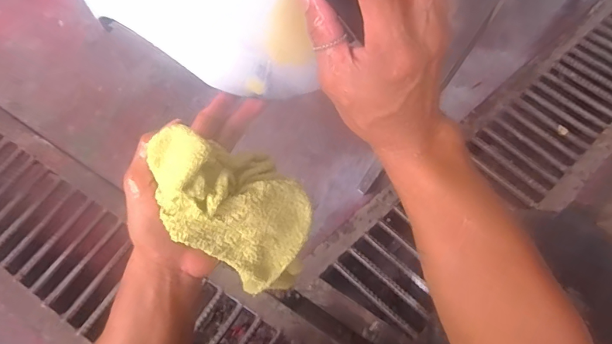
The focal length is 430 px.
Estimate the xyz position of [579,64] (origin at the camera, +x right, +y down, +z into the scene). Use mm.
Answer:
(793, -311, 1261)

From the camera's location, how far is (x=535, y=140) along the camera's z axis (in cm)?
113.2

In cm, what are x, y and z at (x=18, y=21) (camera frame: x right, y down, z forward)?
(-83.1, -43.4, 125.6)

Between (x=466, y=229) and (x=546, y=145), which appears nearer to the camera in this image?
(x=466, y=229)

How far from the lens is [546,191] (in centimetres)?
101.9

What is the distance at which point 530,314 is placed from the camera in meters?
0.291

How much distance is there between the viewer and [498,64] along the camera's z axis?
3.964ft

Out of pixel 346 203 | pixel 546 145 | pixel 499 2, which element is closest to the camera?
pixel 499 2

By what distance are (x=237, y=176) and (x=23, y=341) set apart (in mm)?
865

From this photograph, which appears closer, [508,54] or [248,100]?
[248,100]

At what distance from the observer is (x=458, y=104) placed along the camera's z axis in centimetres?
115.2

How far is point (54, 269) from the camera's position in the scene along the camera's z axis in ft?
3.181

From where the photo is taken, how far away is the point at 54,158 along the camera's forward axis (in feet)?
3.476

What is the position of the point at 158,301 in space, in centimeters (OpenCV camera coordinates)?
(-11.7, 10.3, 34.4)

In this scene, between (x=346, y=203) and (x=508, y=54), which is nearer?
(x=346, y=203)

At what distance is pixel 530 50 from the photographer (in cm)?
124.0

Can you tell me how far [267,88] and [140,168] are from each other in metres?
0.122

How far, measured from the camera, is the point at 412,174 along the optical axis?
0.305 meters

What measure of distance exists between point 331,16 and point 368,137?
0.277 feet

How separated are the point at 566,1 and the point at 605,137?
528 mm

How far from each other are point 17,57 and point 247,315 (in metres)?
0.960

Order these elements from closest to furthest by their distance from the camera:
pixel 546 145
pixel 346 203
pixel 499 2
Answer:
pixel 499 2 → pixel 346 203 → pixel 546 145

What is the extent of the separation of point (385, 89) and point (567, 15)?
1.393m
